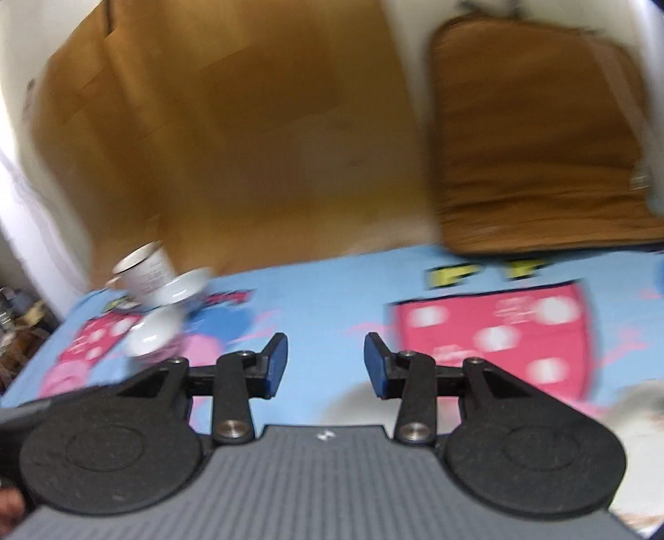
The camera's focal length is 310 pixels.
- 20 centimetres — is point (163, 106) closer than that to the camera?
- no
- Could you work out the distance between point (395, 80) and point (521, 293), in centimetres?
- around 27.9 centimetres
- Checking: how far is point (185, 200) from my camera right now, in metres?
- around 0.483 metres
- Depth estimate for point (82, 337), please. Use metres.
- around 0.439 metres
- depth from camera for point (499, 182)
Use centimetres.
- around 34.4 centimetres
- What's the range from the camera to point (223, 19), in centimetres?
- around 29.1 centimetres
